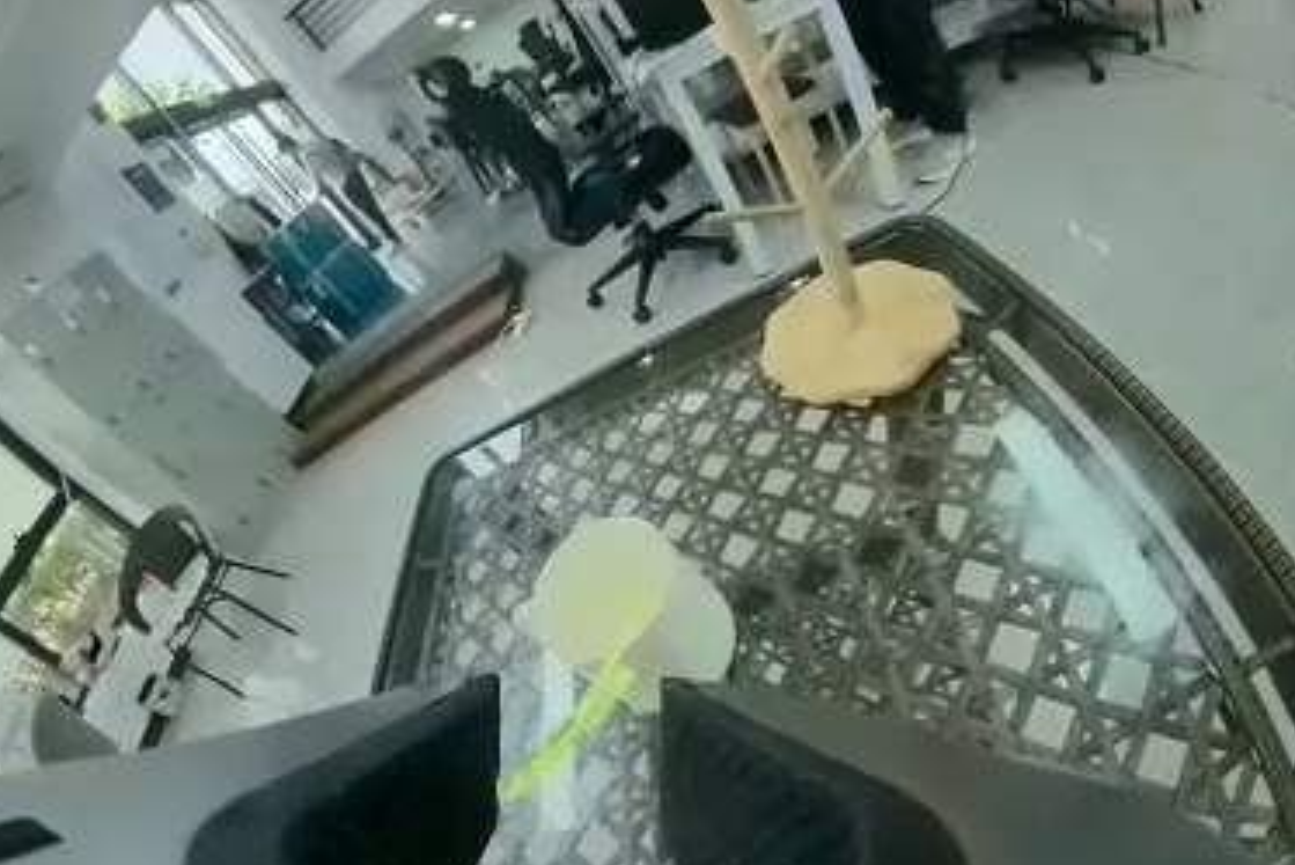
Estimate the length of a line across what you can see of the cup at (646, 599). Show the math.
Physical span ~ 6.6 cm
Opposite edges: (596, 671), (678, 555)
Span in the image = sqrt((678 - 596)**2 + (671 - 555)**2) = 142 px
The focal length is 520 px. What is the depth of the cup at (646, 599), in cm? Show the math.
Distance from the camera = focal length * physical span / span in the image = 520 * 6.6 / 142 = 24.2 cm
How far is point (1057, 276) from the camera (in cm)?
99.4
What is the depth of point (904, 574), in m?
0.260
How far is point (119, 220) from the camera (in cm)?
274.7
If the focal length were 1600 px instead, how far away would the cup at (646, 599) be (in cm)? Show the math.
Distance from the camera = focal length * physical span / span in the image = 1600 * 6.6 / 142 = 74.4 cm
